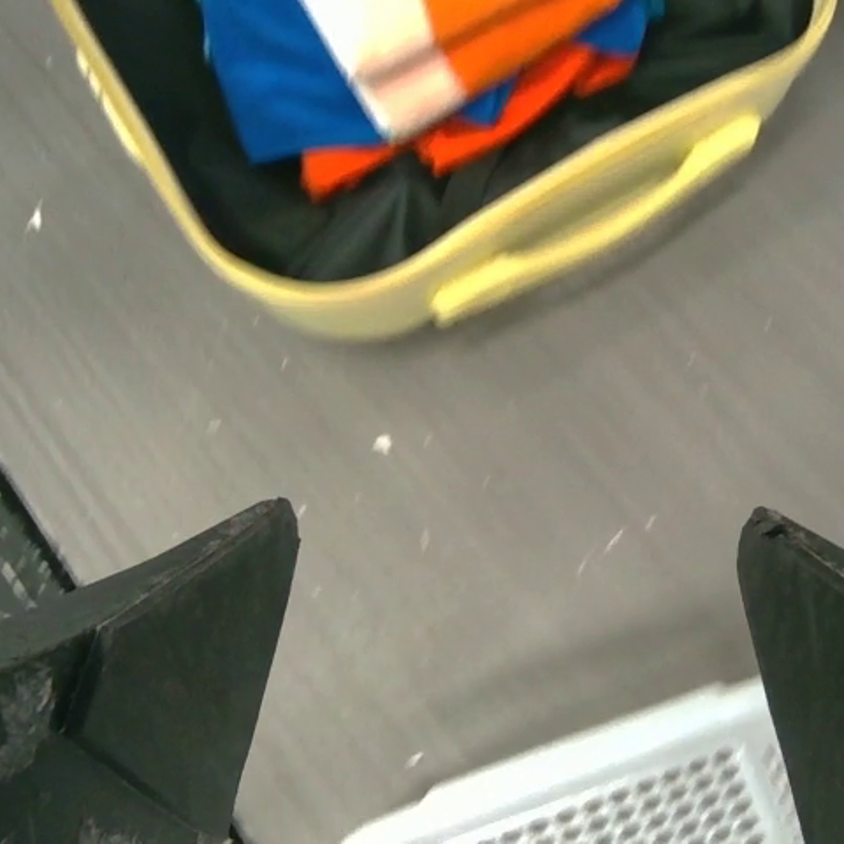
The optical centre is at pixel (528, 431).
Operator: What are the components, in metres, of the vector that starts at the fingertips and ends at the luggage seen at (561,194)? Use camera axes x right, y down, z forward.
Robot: (0.020, -0.138, 0.236)
